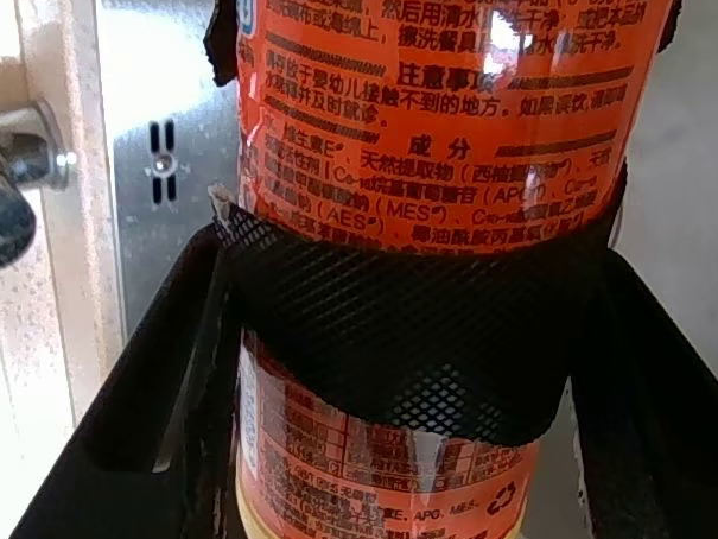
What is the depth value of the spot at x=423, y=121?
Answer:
8.9 cm
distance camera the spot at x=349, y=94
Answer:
9.1 cm
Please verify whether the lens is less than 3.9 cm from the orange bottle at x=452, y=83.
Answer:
no
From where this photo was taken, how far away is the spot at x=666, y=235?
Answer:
38.1 cm
